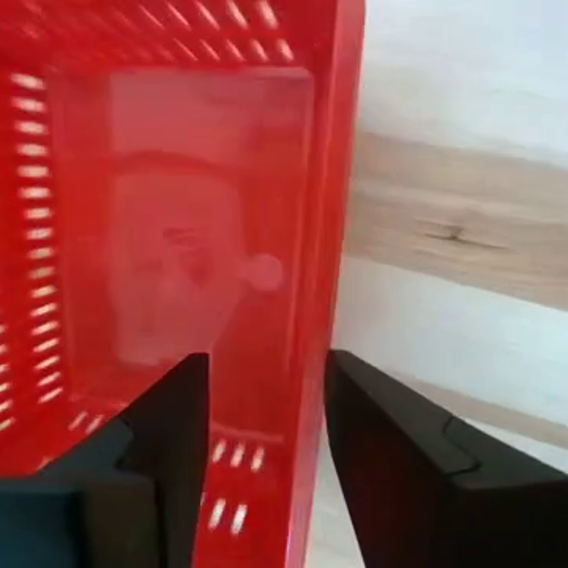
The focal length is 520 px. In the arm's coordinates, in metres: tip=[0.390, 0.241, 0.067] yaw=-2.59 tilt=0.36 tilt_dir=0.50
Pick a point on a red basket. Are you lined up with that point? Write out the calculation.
Red basket: at (123, 131)
Going straight down, the gripper lands at: (323, 271)
Offset right in the image: about -0.070 m
Offset up in the image: about 0.046 m
Image right, in the arm's axes = (cos(yaw), sin(yaw)) = (cos(-2.59), sin(-2.59)) = (-0.852, -0.524)
Image up, in the arm's axes = (-sin(yaw), cos(yaw)) = (0.524, -0.852)
Move = offset right * image right + offset up * image up = -0.070 * (-0.852, -0.524) + 0.046 * (0.524, -0.852) = (0.084, -0.003) m
New position = tip + move = (0.390, 0.241) + (0.084, -0.003) = (0.474, 0.238) m
Length of the move = sqrt(0.084^2 + (-0.003)^2) = 0.084 m
Lined up (within 0.02 m)? 0.084 >= 0.02, so no
